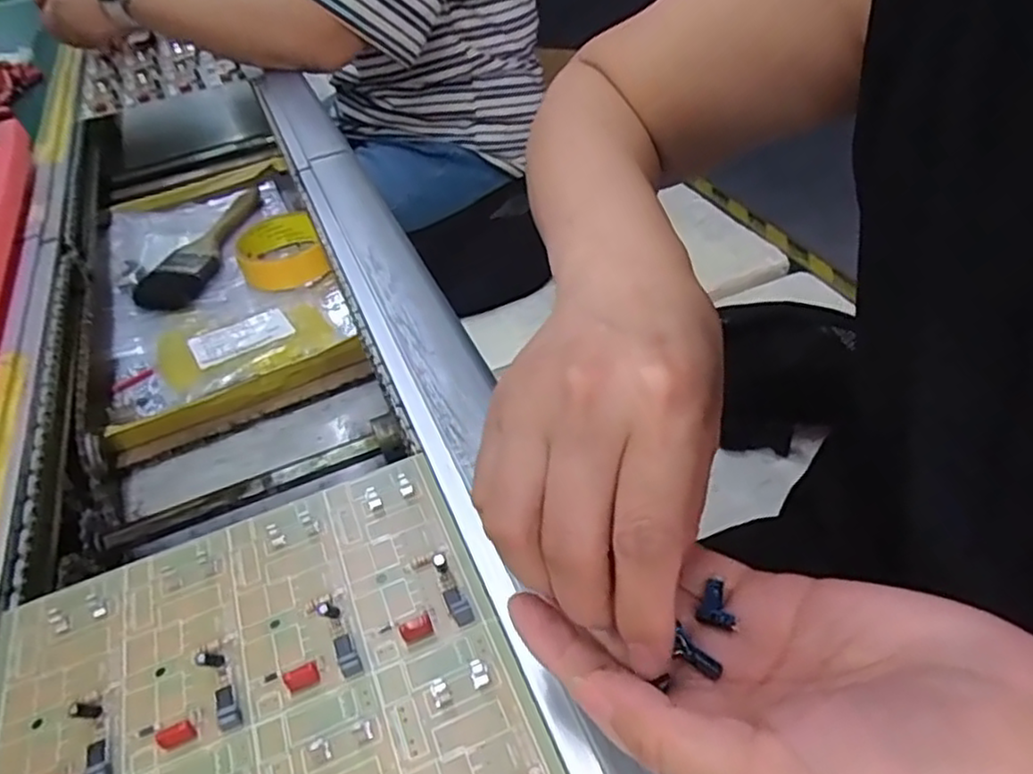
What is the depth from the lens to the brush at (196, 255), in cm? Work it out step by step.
Opposite edges: (139, 307), (261, 200)
Real span parallel to the image plane ~ 15.7 cm
Span in pixels = sqrt((261 - 139)**2 + (307 - 200)**2) = 162 px
Focal length ~ 700 px
Distance from the camera = focal length * real span / span in pixels = 700 * 15.7 / 162 = 67.8 cm
